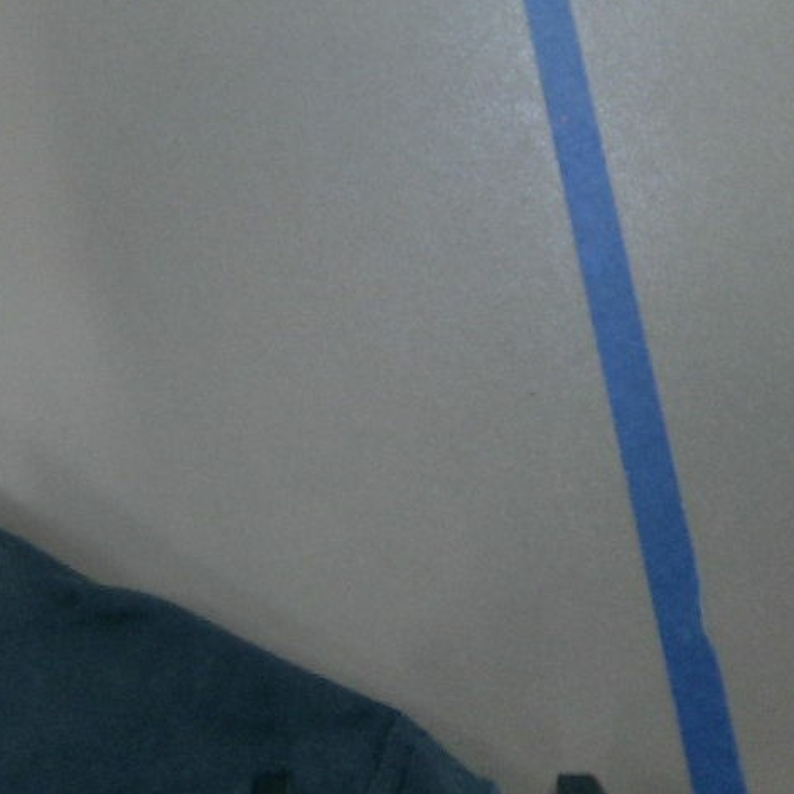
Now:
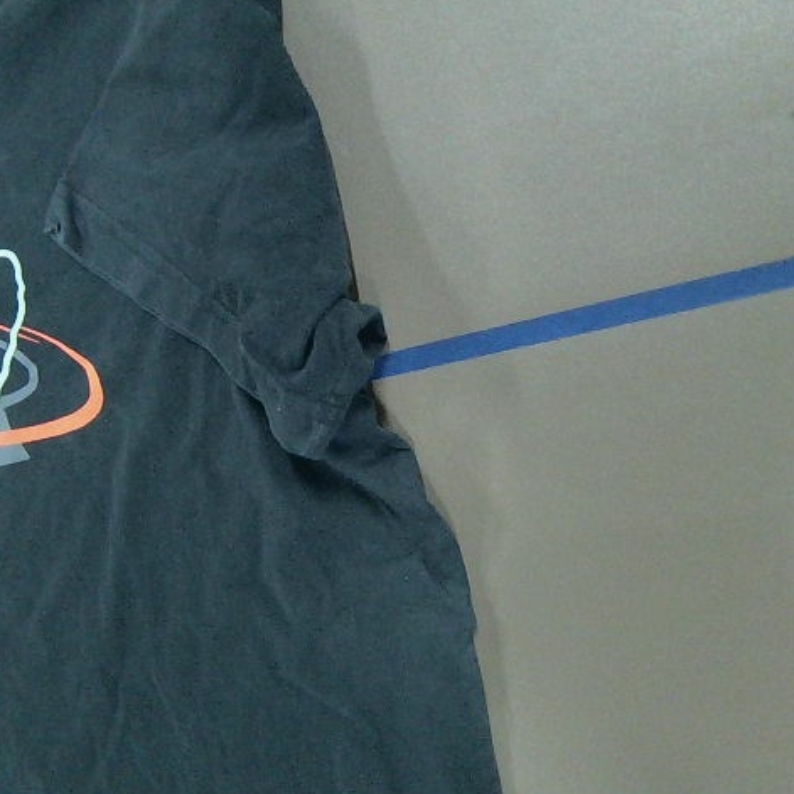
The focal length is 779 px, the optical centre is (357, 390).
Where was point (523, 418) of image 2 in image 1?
out of view
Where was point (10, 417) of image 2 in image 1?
out of view
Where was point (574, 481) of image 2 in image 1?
out of view
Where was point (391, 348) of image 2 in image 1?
out of view
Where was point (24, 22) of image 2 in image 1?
out of view
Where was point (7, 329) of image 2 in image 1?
out of view
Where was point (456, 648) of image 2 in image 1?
out of view
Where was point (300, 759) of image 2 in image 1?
out of view
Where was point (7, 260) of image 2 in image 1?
out of view
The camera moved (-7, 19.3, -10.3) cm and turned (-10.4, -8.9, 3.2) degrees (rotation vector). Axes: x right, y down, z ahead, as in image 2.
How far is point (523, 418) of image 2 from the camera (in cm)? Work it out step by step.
Match in image 1: out of view, so can't triangulate
Depth ≈ 29.9 cm
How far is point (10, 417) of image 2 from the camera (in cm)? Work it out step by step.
Match in image 1: out of view, so can't triangulate
Depth ≈ 38.7 cm
